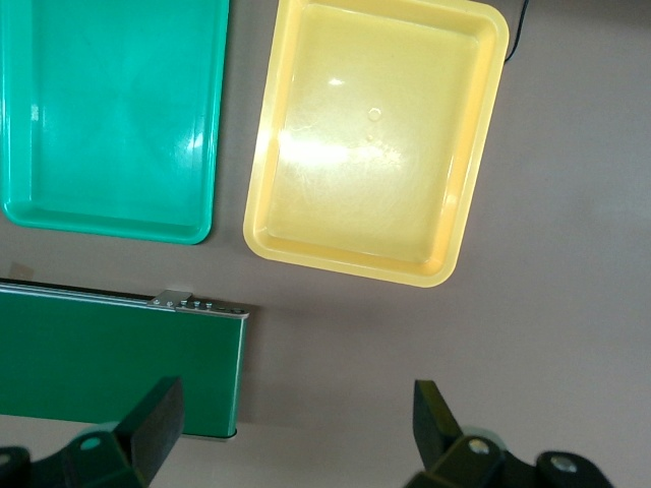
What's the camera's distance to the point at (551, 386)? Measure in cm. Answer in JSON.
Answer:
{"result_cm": 54.2}
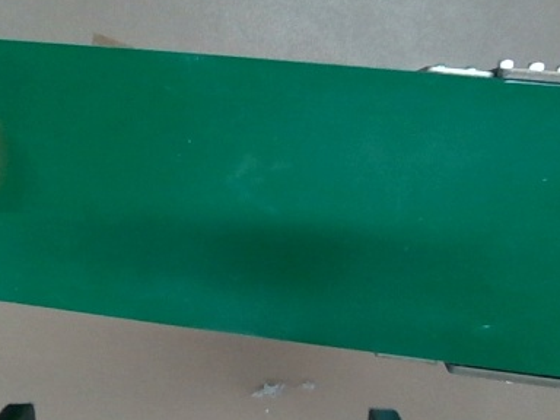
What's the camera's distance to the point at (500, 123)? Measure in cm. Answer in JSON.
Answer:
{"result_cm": 28.6}
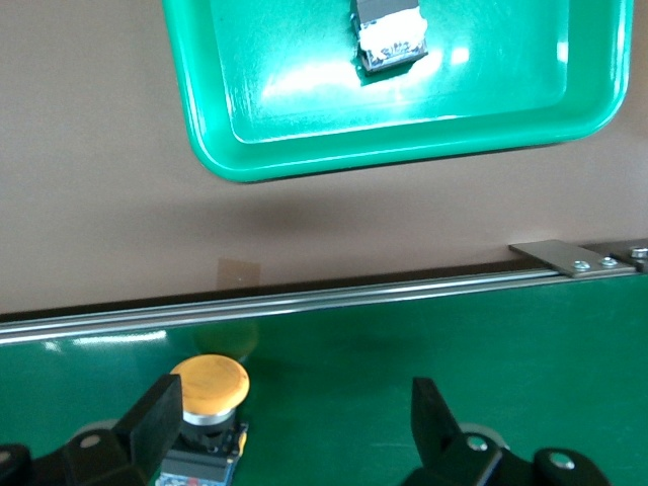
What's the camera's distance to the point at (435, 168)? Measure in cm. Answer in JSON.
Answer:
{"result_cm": 25.6}
